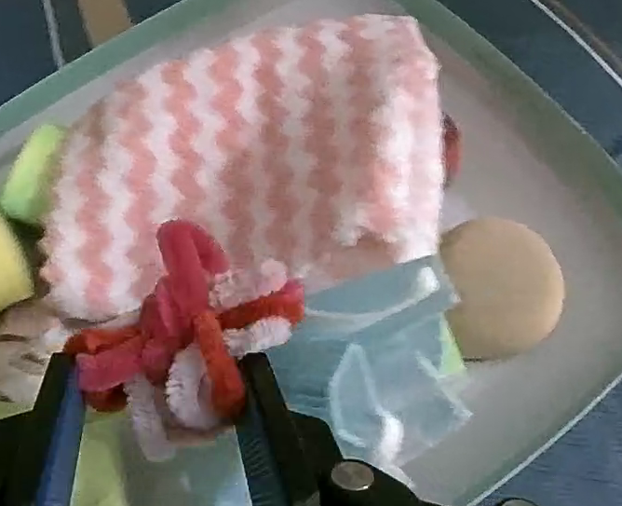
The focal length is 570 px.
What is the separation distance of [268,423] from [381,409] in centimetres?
5.0

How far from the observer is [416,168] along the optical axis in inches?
6.66

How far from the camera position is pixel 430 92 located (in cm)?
18.3

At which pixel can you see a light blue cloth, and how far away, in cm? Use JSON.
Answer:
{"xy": [389, 376], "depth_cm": 13.9}

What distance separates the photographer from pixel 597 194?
208 mm

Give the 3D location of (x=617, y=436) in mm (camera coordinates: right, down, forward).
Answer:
(117, 66, 182)

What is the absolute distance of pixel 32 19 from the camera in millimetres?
314

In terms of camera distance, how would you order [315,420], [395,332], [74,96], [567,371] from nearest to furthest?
1. [315,420]
2. [395,332]
3. [567,371]
4. [74,96]

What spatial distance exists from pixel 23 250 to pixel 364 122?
12.6cm

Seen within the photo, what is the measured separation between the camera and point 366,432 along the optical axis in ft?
0.441

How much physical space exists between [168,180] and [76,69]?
0.317 feet

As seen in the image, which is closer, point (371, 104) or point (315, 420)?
point (315, 420)

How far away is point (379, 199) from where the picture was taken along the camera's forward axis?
0.533ft

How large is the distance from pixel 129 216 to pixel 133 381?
0.292 ft

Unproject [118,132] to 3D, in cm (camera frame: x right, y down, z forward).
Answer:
(-6.8, -4.3, 19.3)

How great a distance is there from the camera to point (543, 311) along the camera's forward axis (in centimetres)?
18.9

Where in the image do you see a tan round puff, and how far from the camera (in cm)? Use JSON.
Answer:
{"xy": [506, 287], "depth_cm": 19.2}

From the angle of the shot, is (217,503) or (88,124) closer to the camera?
(217,503)

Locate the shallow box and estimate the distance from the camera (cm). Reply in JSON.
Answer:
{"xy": [613, 180], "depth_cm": 19.8}

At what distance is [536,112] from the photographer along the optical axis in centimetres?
21.8
